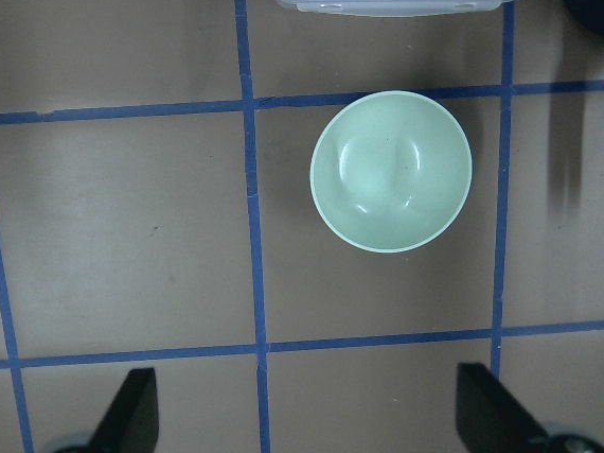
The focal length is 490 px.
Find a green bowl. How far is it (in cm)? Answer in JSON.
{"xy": [390, 170], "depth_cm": 46.0}
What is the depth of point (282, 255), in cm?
47.5
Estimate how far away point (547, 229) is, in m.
0.478
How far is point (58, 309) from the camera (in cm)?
47.8
